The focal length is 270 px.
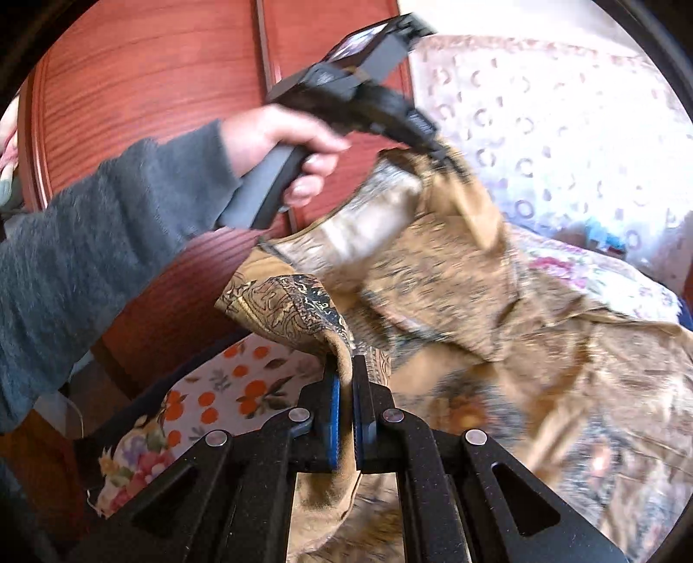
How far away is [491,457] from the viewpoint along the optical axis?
0.053 m

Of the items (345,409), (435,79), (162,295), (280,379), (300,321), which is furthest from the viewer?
(435,79)

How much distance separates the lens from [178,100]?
1.420 ft

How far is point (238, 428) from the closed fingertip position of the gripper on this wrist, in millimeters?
141

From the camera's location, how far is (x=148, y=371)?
1.978 feet

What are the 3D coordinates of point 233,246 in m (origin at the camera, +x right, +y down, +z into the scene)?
(-0.319, -0.138, 0.714)

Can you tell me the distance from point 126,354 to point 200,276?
1.055 ft

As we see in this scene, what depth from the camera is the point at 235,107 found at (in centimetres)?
54.7

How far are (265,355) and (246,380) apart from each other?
0.036 metres

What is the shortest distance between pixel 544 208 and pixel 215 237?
197.1cm

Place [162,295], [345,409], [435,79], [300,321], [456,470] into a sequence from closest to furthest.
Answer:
[456,470]
[345,409]
[300,321]
[162,295]
[435,79]

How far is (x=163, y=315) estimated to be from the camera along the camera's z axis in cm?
61.3

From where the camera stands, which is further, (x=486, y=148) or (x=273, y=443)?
(x=486, y=148)

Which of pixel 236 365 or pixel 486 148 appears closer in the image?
pixel 236 365

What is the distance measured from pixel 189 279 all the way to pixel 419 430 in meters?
0.735

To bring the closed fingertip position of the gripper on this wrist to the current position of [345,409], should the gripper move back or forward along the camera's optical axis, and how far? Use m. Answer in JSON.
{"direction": "back", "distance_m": 0.032}

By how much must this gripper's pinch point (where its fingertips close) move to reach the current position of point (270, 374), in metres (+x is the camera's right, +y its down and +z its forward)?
(-0.073, 0.042, 0.118)

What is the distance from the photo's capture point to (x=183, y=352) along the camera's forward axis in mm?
681

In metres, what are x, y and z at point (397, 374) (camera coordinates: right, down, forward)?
(0.046, 0.069, 0.221)

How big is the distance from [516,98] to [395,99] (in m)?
1.958

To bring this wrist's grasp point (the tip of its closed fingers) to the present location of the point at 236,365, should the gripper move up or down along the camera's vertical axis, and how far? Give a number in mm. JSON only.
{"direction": "down", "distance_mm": 40}

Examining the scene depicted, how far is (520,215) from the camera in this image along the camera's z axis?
1.581m

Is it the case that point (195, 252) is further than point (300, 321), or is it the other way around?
point (195, 252)

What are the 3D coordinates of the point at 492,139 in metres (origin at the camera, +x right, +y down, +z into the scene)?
(1.062, -1.110, 1.455)

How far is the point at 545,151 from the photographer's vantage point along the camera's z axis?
47.83 inches

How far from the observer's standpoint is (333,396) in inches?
3.50

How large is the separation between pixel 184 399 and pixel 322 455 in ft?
0.789
